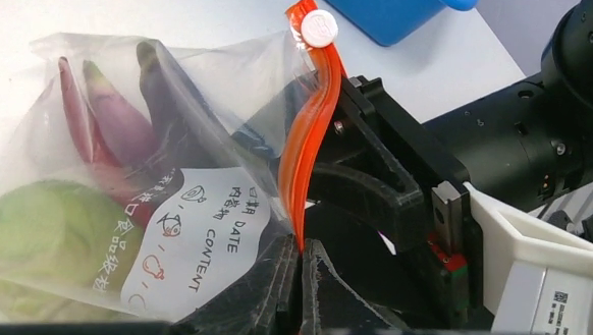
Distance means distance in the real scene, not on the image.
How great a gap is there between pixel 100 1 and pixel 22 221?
226 mm

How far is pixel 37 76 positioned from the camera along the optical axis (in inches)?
14.69

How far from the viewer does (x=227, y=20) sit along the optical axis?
1.590ft

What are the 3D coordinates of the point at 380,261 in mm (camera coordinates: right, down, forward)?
(39, 44, 203)

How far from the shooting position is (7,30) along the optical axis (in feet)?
1.244

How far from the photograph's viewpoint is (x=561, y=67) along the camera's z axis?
16.4cm

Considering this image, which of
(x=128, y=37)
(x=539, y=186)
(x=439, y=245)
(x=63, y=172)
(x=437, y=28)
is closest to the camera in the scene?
(x=439, y=245)

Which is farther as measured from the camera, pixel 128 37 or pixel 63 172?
pixel 128 37

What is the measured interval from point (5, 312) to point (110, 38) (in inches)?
9.68

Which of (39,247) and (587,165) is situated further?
(39,247)

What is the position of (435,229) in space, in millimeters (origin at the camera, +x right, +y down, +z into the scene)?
(50, 22, 156)

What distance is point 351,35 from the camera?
1.843ft

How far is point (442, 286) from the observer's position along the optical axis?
0.525 feet

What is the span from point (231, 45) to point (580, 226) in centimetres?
43.1

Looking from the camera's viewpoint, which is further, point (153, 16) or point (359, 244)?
point (153, 16)

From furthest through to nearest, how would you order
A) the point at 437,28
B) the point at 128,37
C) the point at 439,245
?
the point at 437,28 > the point at 128,37 > the point at 439,245

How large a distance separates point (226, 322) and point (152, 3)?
1.434ft

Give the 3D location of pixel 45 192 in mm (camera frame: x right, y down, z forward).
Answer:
(-178, 18, 319)

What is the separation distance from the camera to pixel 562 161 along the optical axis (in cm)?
17.6

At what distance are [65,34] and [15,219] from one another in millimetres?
177

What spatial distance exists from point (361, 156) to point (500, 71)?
0.616 metres

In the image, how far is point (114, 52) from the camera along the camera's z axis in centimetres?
40.2

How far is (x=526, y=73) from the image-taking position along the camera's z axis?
0.746 metres
